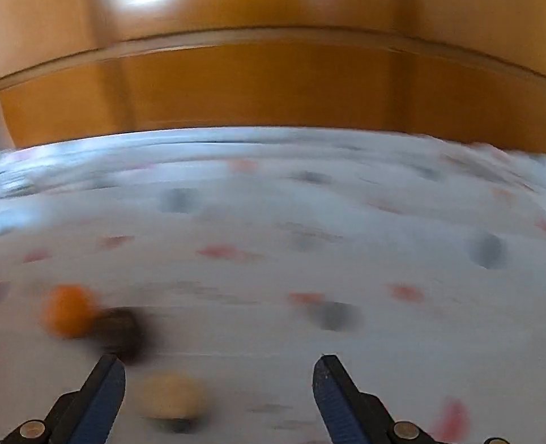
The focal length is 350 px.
Taking depth into account, the spot at pixel (310,130) and the spot at pixel (254,117) are 0.078 m apart.
Seen from the camera, the spot at pixel (465,434) lies at a depth of 0.167 m.
Between the spot at pixel (14,362) and the spot at pixel (393,136), the one closer to the camera is the spot at pixel (14,362).
The 3D distance between the spot at pixel (14,362) and the spot at pixel (272,432) comes to 0.196 m.
The camera's distance to the spot at pixel (254,117) comes out to 0.467 m.
Looking at the spot at pixel (310,130) and the spot at pixel (272,432), what sits nearer the lens is the spot at pixel (272,432).
